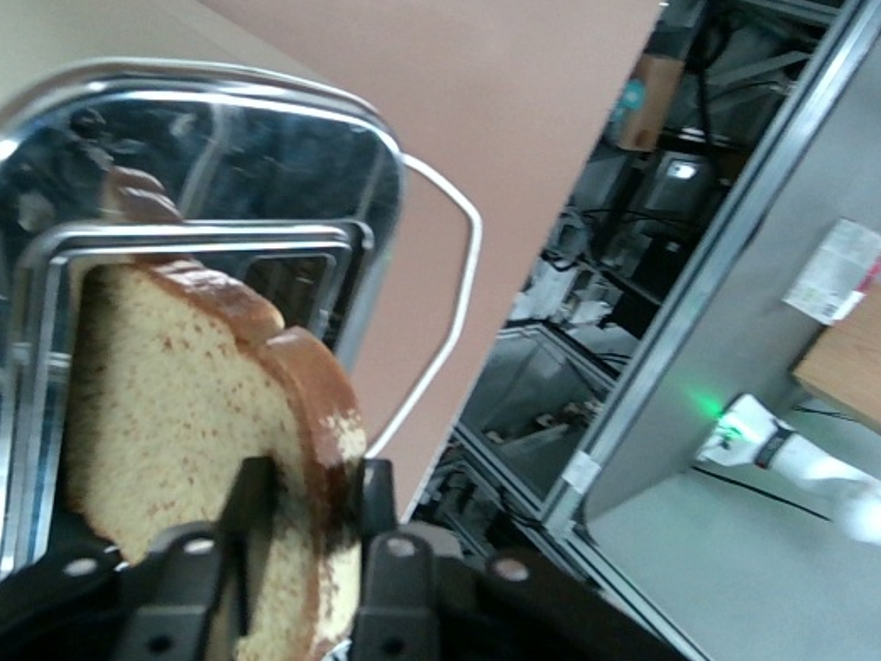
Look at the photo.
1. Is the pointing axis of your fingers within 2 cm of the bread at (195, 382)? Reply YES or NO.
NO
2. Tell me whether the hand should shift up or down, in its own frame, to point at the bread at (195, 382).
up
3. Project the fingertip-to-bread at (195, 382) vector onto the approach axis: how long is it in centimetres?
1.2 cm
